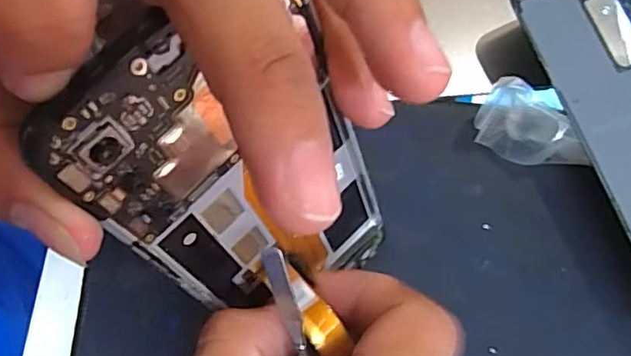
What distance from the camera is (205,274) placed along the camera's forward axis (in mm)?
176

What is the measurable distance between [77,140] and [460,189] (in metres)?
0.187

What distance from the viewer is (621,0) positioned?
0.946 feet

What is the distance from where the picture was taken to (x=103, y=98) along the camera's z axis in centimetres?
11.4

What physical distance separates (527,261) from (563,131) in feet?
0.187

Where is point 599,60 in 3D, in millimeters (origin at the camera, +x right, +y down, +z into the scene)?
(126, -52, 267)

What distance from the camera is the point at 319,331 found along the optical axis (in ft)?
0.552

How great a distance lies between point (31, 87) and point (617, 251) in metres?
0.246

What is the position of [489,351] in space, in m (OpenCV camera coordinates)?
(0.074, 0.074, 0.244)

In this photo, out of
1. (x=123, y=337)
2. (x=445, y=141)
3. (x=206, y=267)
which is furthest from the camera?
(x=445, y=141)

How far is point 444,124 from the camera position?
0.271 m

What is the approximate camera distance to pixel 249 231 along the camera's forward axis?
181 mm

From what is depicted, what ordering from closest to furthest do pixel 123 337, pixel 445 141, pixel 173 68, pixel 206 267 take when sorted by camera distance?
pixel 173 68
pixel 206 267
pixel 123 337
pixel 445 141

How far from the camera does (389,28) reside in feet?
0.373

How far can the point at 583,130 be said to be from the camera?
0.813ft

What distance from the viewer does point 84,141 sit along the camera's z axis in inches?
4.56

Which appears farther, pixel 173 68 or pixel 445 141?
pixel 445 141

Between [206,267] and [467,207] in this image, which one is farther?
[467,207]

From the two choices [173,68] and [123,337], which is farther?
[123,337]

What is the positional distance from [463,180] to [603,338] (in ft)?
0.293

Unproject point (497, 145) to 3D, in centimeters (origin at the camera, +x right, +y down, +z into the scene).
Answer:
(8.1, -1.4, 26.3)

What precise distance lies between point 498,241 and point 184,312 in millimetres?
142

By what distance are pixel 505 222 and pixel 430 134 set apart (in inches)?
2.04
